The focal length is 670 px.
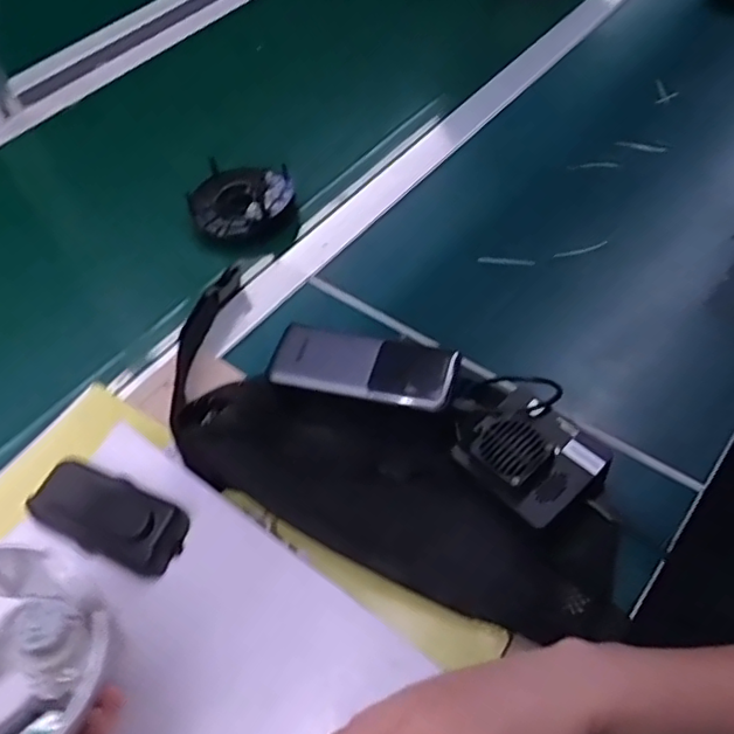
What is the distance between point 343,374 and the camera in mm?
454

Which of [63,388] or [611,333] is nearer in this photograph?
[63,388]

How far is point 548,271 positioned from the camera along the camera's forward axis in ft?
3.312

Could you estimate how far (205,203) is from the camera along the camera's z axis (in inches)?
24.69

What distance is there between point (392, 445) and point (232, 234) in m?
0.281

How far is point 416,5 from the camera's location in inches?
40.64

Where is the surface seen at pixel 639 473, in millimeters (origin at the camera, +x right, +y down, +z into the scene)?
(183, 72, 453)

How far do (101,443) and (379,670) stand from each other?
25.3cm

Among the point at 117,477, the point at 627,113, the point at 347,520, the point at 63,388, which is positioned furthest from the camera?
the point at 63,388

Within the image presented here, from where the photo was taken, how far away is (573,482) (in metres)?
0.413

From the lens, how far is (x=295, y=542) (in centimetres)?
43.1

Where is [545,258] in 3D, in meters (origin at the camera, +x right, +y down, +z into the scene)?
(0.268, -0.163, 1.015)

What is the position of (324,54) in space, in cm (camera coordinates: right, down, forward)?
(-7.2, -52.7, 113.9)

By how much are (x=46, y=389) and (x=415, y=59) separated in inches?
30.44

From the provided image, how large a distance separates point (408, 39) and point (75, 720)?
1058 millimetres

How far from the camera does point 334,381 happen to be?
0.452 metres

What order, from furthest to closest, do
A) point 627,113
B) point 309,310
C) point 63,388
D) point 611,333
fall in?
point 611,333
point 63,388
point 627,113
point 309,310

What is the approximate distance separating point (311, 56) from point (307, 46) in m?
0.019

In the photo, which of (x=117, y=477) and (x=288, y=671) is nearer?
(x=288, y=671)

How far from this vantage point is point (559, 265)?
980mm

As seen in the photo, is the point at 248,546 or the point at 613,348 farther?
the point at 613,348

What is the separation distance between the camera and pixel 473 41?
1.050m

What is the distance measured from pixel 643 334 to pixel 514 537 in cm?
70.4
